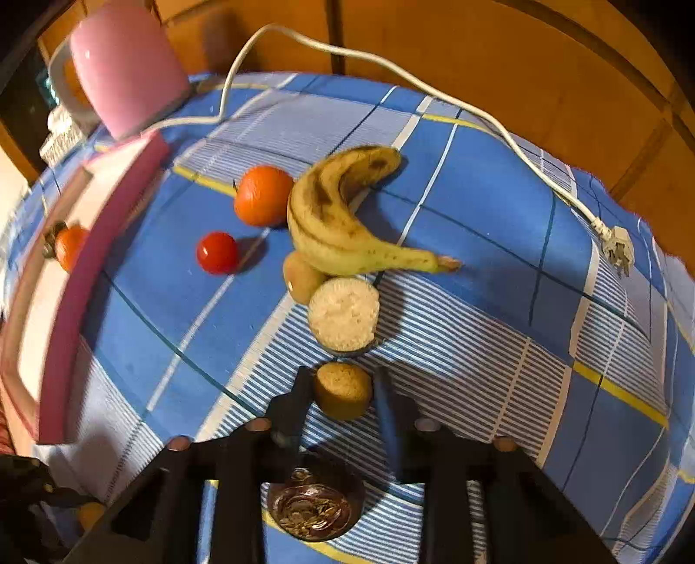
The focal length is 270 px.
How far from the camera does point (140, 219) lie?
170mm

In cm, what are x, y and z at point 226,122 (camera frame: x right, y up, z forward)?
(-11.8, 18.7, 21.1)

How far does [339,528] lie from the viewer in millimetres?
83

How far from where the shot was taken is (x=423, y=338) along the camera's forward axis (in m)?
0.132

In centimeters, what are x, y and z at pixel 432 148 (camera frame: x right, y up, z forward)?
(7.4, 12.4, 18.0)

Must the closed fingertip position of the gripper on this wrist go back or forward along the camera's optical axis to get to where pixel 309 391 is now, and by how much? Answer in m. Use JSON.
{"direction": "back", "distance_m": 0.027}

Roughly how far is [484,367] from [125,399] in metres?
0.215

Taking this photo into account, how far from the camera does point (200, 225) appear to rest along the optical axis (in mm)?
164

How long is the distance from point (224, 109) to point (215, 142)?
39mm

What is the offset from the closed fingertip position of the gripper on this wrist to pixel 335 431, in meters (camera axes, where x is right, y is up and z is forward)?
(-0.004, -0.025, -0.011)

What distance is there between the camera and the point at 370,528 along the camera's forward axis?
9.7cm

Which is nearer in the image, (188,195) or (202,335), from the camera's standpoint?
(202,335)

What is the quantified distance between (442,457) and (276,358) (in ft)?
0.308

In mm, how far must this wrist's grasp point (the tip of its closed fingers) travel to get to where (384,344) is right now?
26

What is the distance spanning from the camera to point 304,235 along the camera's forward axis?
113 mm

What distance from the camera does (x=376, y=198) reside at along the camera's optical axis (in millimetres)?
165

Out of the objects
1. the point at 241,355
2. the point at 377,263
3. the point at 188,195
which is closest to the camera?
the point at 377,263

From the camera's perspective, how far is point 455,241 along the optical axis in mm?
151

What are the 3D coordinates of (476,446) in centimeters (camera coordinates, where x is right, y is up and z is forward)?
(4.3, -4.5, 6.8)

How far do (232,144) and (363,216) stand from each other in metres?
0.145

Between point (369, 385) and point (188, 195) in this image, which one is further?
point (188, 195)

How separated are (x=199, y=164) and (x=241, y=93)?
14.2 centimetres

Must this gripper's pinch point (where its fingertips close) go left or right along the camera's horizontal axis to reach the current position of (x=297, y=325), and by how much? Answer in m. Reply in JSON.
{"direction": "left", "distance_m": 0.024}

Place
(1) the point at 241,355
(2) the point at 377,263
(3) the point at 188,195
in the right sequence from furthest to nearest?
(3) the point at 188,195 → (1) the point at 241,355 → (2) the point at 377,263

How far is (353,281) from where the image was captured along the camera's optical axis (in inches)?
4.73

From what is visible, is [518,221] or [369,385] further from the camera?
[518,221]

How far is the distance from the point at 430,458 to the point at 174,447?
0.077m
